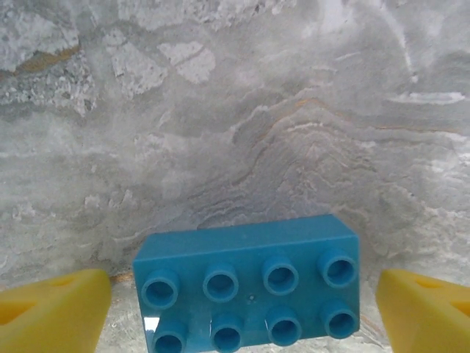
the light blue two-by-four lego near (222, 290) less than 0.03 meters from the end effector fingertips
Yes.
